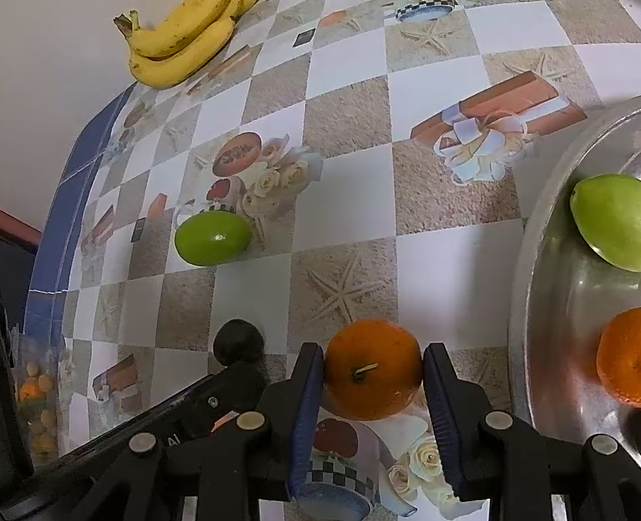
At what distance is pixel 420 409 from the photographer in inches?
6.11

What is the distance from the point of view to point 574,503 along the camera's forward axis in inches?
2.10

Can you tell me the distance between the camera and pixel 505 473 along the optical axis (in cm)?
5.7

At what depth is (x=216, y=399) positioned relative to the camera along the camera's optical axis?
0.516ft

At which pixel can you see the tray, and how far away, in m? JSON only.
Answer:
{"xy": [536, 234], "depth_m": 0.123}

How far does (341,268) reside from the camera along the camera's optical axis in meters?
0.200

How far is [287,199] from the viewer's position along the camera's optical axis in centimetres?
23.7

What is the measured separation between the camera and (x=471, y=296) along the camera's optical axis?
6.29 inches

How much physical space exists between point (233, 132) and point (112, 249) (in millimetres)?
192

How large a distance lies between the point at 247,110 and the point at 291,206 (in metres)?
0.124

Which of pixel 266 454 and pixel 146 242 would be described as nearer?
pixel 266 454

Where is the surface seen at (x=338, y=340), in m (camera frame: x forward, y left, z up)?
(0.126, -0.006, -0.028)

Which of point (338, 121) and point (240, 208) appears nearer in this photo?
point (338, 121)

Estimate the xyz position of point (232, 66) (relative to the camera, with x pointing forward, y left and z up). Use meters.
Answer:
(0.345, 0.102, 0.210)

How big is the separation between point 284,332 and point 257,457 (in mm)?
134

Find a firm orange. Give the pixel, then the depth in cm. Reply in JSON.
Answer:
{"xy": [373, 367], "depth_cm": 11.5}

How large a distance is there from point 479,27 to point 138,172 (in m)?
0.371

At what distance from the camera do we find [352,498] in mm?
155

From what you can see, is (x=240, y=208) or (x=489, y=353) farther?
(x=240, y=208)
